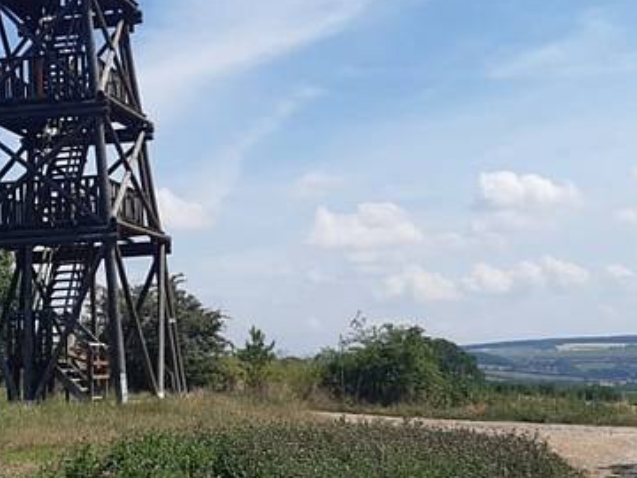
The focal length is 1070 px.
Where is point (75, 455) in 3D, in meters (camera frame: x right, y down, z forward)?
(-2.78, 2.48, 12.05)

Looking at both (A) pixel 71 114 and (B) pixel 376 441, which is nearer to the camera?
(B) pixel 376 441

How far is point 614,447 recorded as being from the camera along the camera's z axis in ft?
79.2

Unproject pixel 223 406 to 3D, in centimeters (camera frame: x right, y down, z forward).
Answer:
(-205, 361, 2308)

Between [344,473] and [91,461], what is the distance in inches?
106

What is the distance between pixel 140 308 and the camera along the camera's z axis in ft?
91.7

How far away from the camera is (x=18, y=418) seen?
1755 cm

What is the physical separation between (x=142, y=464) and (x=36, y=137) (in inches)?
653

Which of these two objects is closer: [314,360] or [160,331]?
[160,331]

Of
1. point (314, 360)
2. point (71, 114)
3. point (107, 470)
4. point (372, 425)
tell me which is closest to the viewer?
point (107, 470)

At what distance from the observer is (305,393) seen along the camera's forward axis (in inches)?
1430

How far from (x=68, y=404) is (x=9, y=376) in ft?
13.7

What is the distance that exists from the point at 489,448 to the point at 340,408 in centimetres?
1850

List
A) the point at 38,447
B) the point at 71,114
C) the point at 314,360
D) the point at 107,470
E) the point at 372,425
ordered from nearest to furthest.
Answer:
the point at 107,470 < the point at 38,447 < the point at 372,425 < the point at 71,114 < the point at 314,360

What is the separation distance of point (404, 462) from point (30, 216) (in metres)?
13.5

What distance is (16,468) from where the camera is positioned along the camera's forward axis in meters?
12.3

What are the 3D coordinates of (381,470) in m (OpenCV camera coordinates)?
(0.70, 2.62, 12.32)

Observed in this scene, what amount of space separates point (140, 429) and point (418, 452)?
455cm

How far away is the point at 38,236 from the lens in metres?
23.4

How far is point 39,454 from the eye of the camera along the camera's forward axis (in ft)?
44.9

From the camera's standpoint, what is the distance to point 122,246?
2601 centimetres

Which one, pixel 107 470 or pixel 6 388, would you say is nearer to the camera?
pixel 107 470

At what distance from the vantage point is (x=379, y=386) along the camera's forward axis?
37201 millimetres
